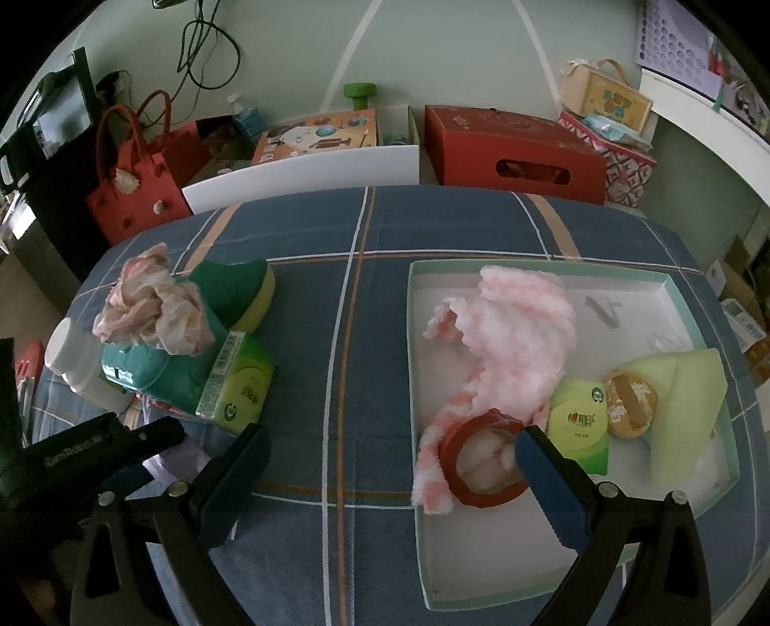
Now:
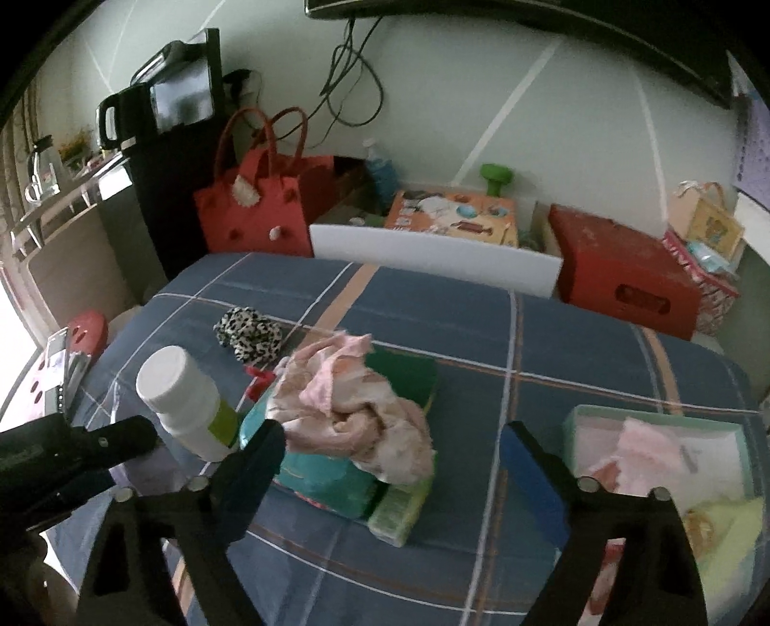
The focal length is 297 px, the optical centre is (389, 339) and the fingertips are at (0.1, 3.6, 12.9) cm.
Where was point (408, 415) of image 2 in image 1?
[186, 293]
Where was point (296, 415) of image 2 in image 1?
[108, 317]
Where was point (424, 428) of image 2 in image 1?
[199, 301]
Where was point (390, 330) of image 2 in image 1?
[243, 251]
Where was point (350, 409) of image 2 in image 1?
[138, 298]
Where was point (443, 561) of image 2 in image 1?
[293, 449]
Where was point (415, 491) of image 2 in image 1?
[228, 372]
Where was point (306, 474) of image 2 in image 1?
[131, 367]
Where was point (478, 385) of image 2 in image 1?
[318, 274]
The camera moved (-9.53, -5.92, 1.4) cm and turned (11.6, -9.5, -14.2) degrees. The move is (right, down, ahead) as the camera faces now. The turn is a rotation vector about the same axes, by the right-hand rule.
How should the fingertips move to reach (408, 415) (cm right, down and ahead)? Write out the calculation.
In image 1: (186, 293)
Lens distortion: too large to triangulate
Depth ≈ 14.2 cm
Right of the camera = (x - centre x) * depth / focal length = (408 - 389) * 14.2 / 297 = 0.9 cm
Down from the camera = (y - centre y) * depth / focal length = (415 - 339) * 14.2 / 297 = 3.6 cm
From the fingertips = (right, down, depth) - fingertips = (0.9, 3.6, 14.2) - (0.1, 3.6, 12.9) = (0.8, 0.0, 1.3) cm
Between the fingers? maybe
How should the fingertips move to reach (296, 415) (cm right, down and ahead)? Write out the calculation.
In image 1: (108, 317)
Lens distortion: too large to triangulate
Depth ≈ 12.8 cm
Right of the camera ≈ -4.3 cm
Down from the camera ≈ 3.4 cm
From the fingertips = (right, down, depth) - fingertips = (-4.3, 3.4, 12.8) - (0.1, 3.6, 12.9) = (-4.4, -0.2, -0.1) cm
Between the fingers? maybe
